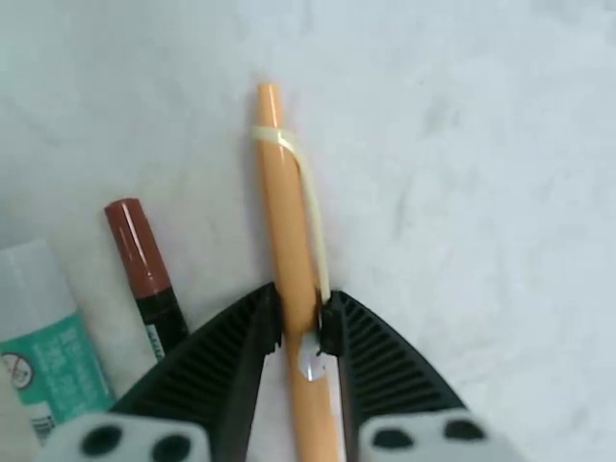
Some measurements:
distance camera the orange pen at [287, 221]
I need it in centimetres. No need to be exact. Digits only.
12
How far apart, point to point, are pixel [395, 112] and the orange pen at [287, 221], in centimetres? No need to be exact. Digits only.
4
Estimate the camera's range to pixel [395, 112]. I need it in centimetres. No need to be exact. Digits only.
12
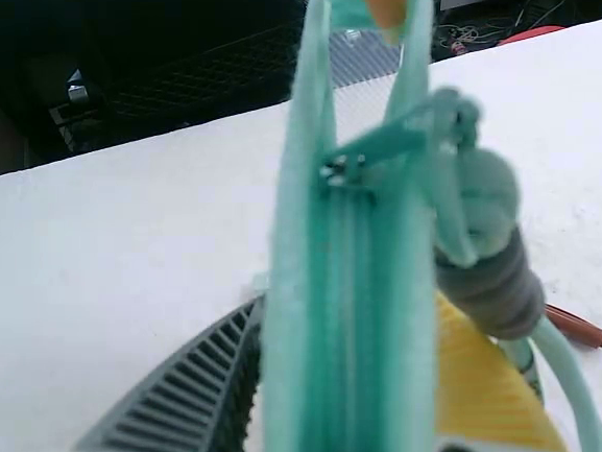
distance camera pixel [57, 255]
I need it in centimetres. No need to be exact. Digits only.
36
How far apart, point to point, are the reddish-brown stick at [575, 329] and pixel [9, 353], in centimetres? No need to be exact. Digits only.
34
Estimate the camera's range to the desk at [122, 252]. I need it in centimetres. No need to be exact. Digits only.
35
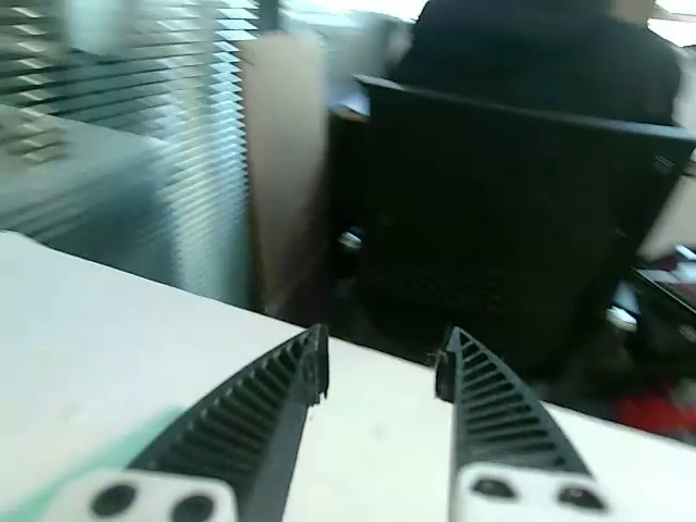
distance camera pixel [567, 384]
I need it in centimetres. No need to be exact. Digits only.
81
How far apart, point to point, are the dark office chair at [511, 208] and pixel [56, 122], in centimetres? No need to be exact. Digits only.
69
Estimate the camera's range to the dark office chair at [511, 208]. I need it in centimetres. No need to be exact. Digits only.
70
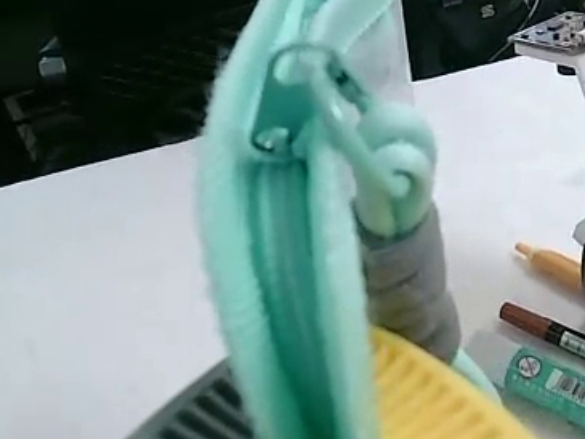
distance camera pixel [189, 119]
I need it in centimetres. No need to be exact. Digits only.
81
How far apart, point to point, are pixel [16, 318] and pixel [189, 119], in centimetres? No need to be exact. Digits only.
44
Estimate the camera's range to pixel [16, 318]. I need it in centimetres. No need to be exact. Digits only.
39
